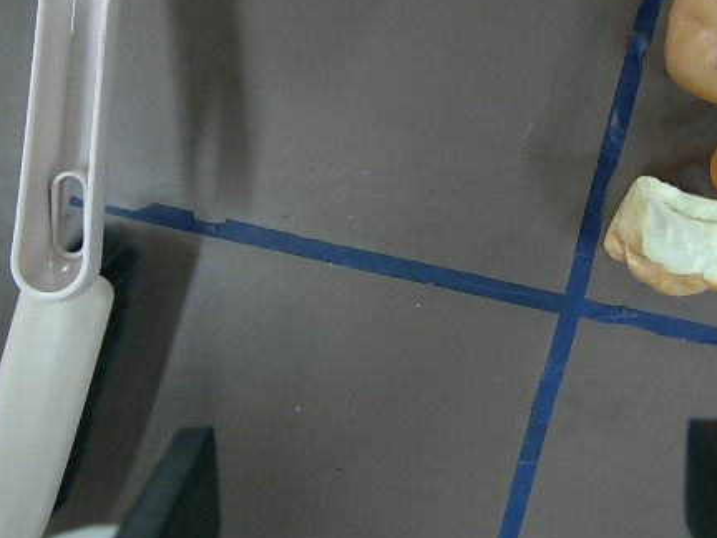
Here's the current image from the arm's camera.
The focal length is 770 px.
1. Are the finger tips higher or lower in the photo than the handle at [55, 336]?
Lower.
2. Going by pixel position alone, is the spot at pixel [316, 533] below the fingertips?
Yes.
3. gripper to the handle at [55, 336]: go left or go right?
Left.
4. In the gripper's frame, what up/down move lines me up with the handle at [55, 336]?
3.5 centimeters down.
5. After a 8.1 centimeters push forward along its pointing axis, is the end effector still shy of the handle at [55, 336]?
Yes.
